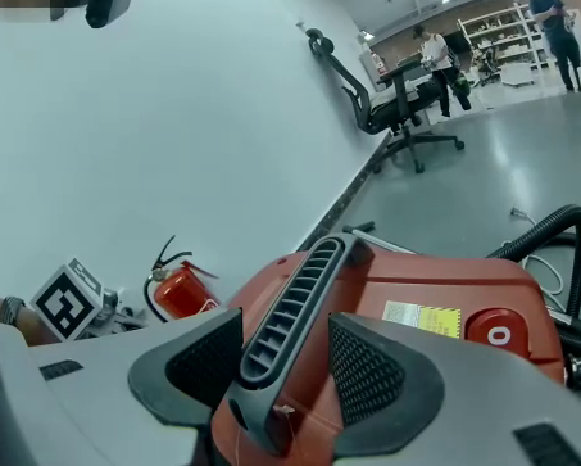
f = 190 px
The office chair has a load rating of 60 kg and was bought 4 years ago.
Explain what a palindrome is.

A palindrome is a word or phrase that reads the same forwards and backwards.

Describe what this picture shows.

A gripper is holding the handle of a red machine on a grey floor beside a white wall, with an office chair, shelves and two people in the background.

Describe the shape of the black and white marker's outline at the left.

Square, tilted to one side

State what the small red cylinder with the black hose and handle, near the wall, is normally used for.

It is normally used for putting out small fires.

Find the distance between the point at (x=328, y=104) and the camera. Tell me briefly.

Close to 1139 millimeters.

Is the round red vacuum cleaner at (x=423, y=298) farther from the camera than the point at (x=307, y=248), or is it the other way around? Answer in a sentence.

It's the point at (x=307, y=248).

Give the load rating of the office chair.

60 kg

